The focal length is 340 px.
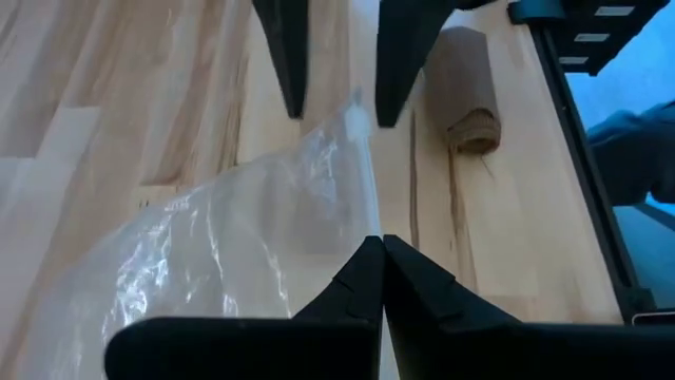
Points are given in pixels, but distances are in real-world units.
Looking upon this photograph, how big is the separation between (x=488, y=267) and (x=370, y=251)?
0.622 feet

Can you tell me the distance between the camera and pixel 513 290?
239 millimetres

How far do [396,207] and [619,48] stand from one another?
0.495 m

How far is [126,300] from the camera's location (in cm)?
23.4

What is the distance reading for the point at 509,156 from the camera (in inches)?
11.26

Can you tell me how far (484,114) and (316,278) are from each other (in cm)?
17.2

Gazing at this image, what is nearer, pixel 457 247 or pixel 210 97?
pixel 457 247

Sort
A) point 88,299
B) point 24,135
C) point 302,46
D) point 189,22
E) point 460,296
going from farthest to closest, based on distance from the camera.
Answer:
point 189,22
point 24,135
point 88,299
point 302,46
point 460,296

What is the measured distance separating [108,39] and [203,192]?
212 mm

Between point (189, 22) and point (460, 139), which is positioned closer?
point (460, 139)

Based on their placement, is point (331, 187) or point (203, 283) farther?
point (331, 187)

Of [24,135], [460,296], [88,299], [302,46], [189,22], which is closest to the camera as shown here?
[460,296]

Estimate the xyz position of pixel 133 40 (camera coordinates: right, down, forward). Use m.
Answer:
(-0.209, -0.154, 0.341)

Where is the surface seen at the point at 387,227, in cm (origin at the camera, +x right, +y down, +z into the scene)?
(3.6, 2.6, 25.9)

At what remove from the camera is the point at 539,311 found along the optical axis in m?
0.233

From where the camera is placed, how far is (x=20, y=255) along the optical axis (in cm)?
24.6

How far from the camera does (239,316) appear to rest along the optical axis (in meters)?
0.231

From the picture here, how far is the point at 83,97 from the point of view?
31.0 cm

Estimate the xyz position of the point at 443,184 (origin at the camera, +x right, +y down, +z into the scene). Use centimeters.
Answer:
(8.3, -0.7, 27.4)

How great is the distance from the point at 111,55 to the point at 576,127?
44.2cm

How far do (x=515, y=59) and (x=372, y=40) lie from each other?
5.55 inches

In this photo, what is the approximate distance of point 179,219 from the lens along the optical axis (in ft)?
0.855

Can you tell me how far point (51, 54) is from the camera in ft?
1.087
